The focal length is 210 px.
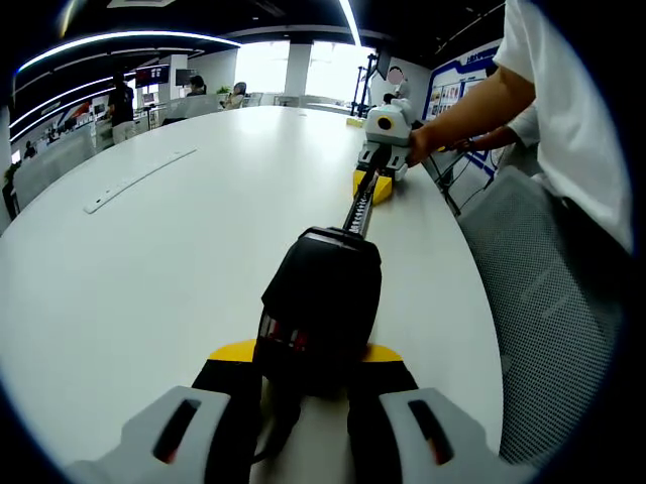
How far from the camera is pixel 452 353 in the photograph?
0.444ft

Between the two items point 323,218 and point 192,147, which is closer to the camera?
point 323,218

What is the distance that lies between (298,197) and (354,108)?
3047 mm

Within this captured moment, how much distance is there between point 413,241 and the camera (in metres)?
0.246

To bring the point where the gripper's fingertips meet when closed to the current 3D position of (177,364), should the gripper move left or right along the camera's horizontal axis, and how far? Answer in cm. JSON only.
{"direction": "left", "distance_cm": 9.4}

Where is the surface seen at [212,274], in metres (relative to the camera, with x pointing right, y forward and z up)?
(-0.087, 0.165, -0.024)

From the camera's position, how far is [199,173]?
31.1 centimetres

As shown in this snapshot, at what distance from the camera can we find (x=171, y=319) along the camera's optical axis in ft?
0.413

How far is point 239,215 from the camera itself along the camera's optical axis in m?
0.233

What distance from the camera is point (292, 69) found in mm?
4092

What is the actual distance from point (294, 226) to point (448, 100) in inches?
165.64

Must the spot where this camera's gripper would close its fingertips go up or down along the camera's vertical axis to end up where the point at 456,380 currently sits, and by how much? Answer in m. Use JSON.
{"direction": "down", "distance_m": 0.048}

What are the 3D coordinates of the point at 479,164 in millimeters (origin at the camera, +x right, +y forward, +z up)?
(1714, 1596, 854)

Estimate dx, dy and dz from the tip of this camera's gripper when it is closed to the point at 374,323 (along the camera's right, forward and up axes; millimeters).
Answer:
(43, 39, -1)

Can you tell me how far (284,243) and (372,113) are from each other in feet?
0.837

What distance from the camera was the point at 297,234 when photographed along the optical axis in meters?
0.221

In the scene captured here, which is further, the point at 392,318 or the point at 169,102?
the point at 169,102

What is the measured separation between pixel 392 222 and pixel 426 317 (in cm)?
14.5

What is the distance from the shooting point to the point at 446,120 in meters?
0.305

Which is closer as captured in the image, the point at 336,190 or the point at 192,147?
the point at 336,190

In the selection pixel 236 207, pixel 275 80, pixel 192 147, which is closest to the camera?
pixel 236 207

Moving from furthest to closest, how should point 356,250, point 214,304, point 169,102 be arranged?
point 169,102 > point 214,304 > point 356,250

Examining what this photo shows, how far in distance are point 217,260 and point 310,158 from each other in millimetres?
327

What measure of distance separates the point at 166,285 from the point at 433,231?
0.329m

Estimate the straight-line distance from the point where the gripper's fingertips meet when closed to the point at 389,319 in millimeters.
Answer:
71

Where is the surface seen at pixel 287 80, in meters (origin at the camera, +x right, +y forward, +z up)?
(-0.728, 4.292, 4.375)

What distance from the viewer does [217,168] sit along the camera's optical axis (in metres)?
0.331
